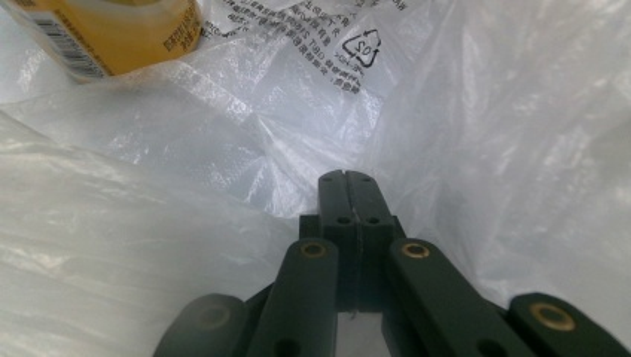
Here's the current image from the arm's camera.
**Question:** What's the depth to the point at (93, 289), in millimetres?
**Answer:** 93

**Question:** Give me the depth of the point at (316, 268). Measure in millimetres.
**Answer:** 65

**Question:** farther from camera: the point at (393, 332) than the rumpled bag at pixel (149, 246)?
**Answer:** no

